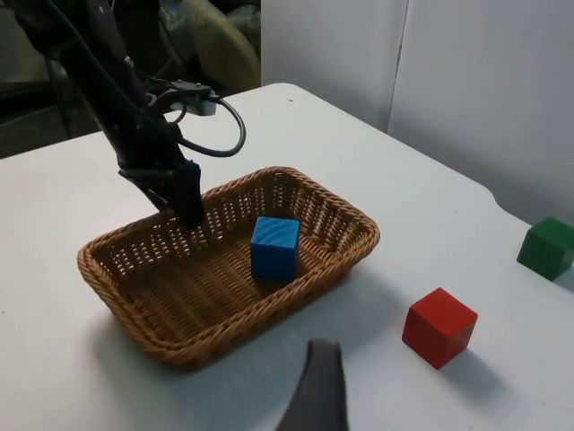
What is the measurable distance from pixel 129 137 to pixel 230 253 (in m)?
0.198

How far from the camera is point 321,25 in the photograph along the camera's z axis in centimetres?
107.1

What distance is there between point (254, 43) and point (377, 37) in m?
1.402

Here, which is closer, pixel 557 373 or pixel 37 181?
pixel 557 373

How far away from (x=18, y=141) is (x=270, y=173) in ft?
6.369

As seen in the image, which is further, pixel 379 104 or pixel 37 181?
pixel 379 104

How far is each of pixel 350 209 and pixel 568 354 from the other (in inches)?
10.95

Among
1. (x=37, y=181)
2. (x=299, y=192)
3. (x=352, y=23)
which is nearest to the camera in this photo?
(x=299, y=192)

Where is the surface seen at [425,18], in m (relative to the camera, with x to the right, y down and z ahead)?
(0.220, -0.336, 0.871)

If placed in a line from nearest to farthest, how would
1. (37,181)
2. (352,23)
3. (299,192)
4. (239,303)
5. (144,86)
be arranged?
(144,86) → (239,303) → (299,192) → (37,181) → (352,23)

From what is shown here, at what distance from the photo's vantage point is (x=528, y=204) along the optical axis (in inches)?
32.90

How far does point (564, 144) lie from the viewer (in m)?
0.757

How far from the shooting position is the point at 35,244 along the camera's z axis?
0.679 m

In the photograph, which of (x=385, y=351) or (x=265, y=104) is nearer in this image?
(x=385, y=351)

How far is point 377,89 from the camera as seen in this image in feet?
3.316

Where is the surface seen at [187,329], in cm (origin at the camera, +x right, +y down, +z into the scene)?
(-10.2, 10.3, 57.1)

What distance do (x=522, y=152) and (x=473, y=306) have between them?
12.06 inches

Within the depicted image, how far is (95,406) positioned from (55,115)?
2275 millimetres

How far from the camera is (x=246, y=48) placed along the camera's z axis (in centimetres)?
216.7

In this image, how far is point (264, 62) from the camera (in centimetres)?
128.7

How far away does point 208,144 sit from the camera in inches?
35.43

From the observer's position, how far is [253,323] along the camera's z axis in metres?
0.520

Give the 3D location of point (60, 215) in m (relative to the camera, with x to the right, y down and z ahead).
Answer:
(-0.298, -0.021, 0.729)
